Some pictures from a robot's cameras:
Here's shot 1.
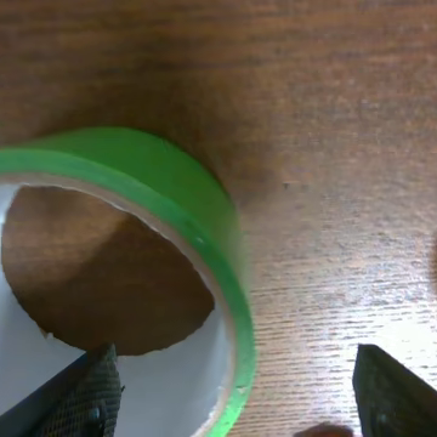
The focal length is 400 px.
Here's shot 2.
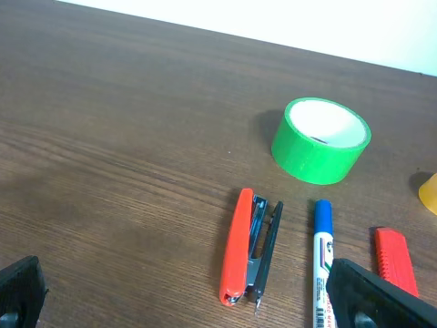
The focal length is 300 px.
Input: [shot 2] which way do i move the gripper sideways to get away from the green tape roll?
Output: left
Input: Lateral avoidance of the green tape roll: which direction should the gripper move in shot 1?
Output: right
